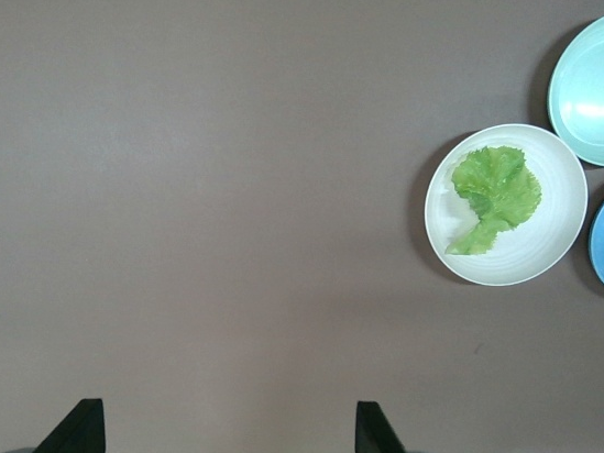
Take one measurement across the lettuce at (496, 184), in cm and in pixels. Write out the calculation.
Real span ~ 13.4 cm
Edges: (494, 242), (498, 147)
Apparent span = sqrt((498 - 494)**2 + (242 - 147)**2) = 95 px
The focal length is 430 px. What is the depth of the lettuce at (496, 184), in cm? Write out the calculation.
Depth = focal length * real span / apparent span = 430 * 13.4 / 95 = 60.7 cm
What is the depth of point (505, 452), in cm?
70.1
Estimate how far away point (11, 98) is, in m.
0.603
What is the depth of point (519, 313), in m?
0.655
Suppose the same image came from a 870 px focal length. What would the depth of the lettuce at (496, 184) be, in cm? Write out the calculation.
Depth = focal length * real span / apparent span = 870 * 13.4 / 95 = 122.7 cm
